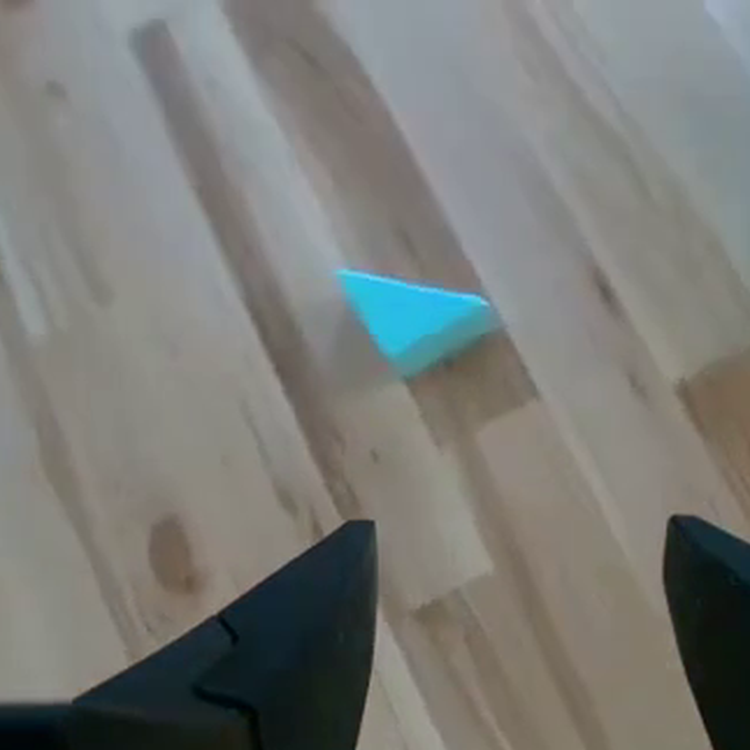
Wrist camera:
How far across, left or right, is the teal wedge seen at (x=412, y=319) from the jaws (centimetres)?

Left by 2.7 cm

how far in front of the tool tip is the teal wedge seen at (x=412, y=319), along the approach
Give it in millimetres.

162 mm

